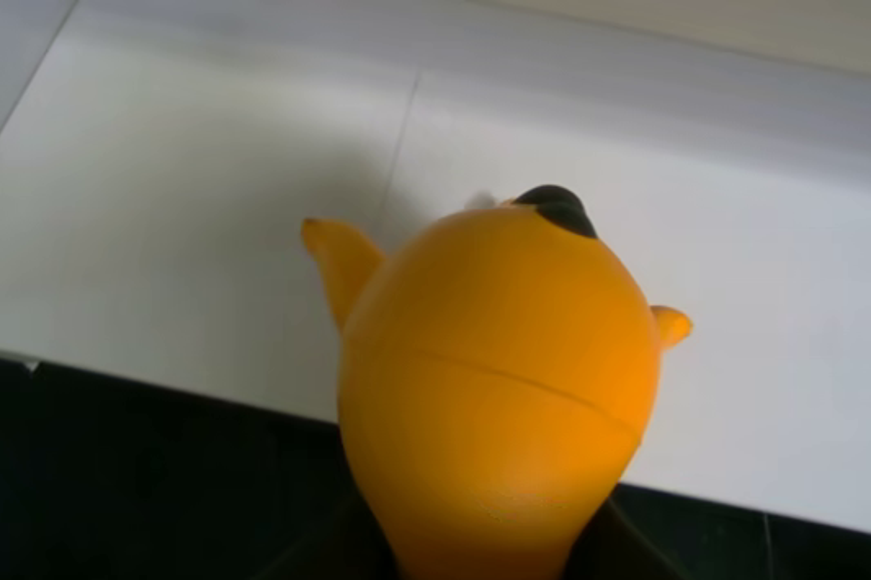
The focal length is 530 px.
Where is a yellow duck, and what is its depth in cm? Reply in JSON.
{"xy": [505, 337], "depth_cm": 6.7}
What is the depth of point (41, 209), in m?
0.20
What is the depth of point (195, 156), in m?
0.21
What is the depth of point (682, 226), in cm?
20.8
